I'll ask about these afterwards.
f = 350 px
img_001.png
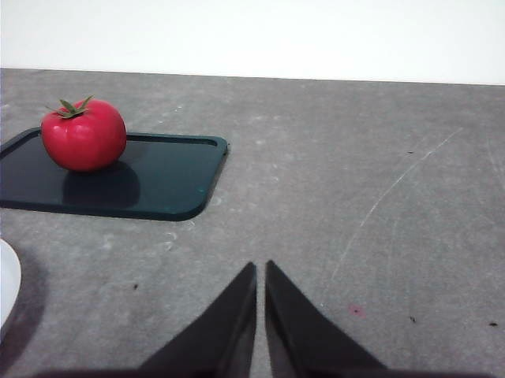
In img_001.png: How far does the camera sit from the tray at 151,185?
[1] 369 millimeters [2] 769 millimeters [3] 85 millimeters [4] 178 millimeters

1

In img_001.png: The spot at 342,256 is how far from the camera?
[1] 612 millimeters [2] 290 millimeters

2

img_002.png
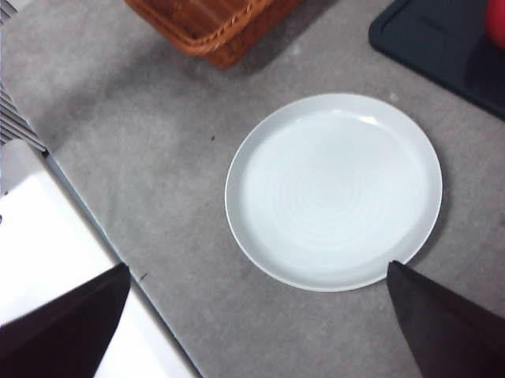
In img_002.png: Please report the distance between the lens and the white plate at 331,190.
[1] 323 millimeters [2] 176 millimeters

1

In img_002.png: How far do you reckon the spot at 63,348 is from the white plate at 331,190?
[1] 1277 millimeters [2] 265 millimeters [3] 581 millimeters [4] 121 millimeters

2

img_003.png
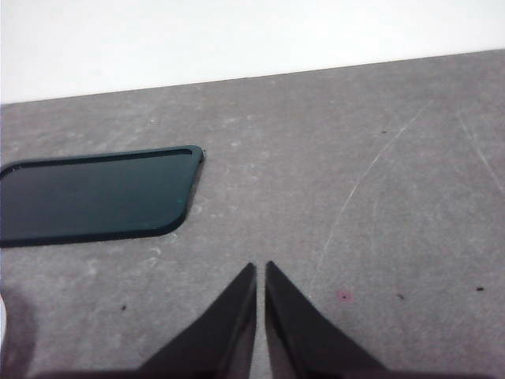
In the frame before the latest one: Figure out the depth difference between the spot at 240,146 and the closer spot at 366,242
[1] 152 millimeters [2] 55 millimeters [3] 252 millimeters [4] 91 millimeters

2

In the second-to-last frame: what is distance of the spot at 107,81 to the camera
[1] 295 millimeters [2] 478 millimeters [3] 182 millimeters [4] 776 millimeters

2

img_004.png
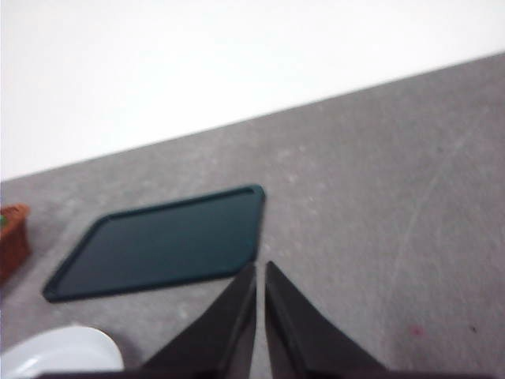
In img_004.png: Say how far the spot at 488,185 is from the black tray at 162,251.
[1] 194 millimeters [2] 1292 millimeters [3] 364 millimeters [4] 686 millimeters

3

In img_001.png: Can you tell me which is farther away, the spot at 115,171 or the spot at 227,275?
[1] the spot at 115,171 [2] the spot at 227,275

1

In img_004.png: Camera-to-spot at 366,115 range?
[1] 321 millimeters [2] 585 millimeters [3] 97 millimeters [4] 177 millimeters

2

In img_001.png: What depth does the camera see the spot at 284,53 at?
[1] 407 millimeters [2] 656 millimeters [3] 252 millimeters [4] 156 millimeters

2

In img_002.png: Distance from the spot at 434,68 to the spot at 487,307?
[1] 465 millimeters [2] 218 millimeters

2

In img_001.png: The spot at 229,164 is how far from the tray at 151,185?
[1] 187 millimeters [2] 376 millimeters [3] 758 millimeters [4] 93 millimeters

4

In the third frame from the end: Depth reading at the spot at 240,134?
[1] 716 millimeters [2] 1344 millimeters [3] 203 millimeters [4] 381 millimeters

4

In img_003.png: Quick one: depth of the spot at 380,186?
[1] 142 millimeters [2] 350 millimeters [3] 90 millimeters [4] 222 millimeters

2

